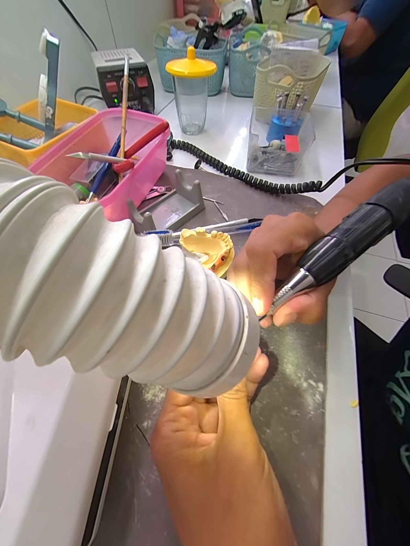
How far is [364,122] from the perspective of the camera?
3.323 ft

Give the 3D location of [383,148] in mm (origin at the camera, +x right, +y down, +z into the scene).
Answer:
(924, -645, 1081)

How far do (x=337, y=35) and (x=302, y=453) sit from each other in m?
1.15

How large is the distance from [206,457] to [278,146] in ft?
1.44

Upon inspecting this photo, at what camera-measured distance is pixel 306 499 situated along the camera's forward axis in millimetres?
146

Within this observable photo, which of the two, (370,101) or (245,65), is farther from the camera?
(370,101)

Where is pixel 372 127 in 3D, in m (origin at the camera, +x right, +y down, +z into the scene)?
(0.787, -0.682, 0.979)

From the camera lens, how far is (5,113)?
310 millimetres

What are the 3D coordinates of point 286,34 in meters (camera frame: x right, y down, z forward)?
(0.215, -0.630, 0.549)

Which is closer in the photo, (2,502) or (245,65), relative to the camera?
(2,502)

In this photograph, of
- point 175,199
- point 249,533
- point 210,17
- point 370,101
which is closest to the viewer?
point 249,533

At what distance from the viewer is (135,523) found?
0.14 m

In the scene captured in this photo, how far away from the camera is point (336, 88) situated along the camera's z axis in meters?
0.62

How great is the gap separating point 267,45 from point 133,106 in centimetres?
32.2

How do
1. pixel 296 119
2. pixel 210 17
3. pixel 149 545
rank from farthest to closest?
pixel 210 17 > pixel 296 119 > pixel 149 545

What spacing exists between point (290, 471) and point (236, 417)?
0.283ft

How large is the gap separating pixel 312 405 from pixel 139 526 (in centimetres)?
15.2

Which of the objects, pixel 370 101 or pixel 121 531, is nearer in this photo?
pixel 121 531

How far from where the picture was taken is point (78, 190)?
275mm

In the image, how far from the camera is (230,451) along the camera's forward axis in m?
0.10

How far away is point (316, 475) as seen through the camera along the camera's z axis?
15.3 cm

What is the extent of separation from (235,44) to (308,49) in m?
0.29

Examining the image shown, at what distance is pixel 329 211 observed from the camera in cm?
27.2
